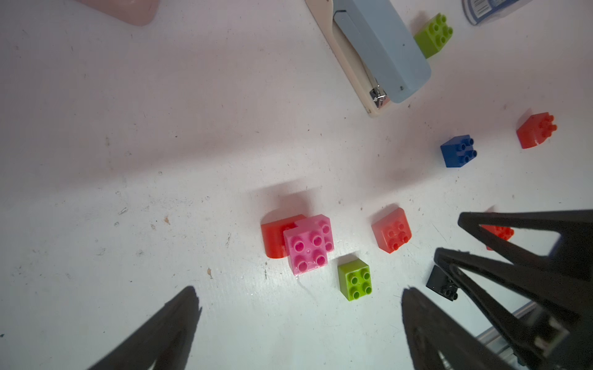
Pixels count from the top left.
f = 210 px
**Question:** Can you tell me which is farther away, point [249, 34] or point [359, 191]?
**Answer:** point [359, 191]

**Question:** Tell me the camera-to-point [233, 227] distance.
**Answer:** roughly 210 millimetres

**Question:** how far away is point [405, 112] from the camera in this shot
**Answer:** roughly 267 millimetres

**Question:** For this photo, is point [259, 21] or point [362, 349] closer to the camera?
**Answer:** point [259, 21]

